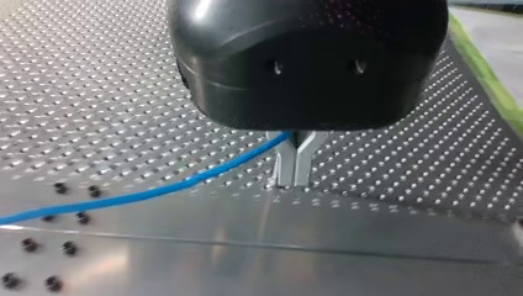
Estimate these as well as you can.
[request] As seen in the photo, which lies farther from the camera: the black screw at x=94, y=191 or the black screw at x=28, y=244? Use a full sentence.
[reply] Between the black screw at x=28, y=244 and the black screw at x=94, y=191, the one that lies farther from the camera is the black screw at x=94, y=191.
